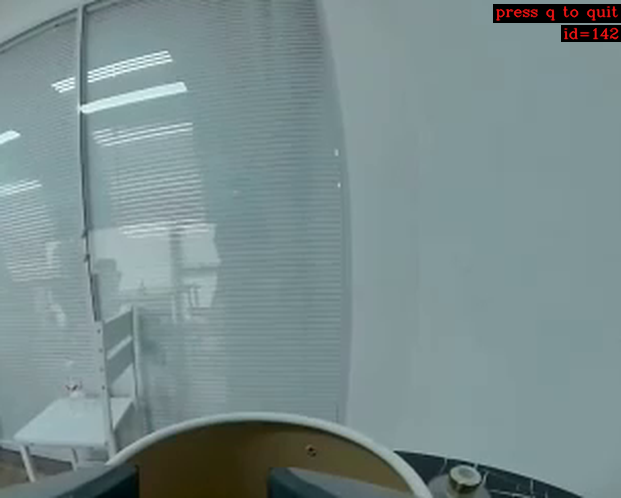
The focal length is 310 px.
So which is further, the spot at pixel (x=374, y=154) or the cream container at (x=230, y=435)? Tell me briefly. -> I think the spot at pixel (x=374, y=154).
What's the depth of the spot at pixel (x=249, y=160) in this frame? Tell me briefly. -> 123 centimetres, roughly.
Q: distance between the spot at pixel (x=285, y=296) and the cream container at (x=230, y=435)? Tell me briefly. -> My estimate is 103 centimetres.
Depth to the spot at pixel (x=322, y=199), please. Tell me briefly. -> 125 centimetres.
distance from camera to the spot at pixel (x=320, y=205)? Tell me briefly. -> The depth is 125 centimetres.
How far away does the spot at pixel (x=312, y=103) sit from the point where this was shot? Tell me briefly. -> Depth: 127 centimetres.
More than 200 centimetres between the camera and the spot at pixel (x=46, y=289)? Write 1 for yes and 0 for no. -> 0
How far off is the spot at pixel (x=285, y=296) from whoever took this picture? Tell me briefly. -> Roughly 122 centimetres from the viewpoint.
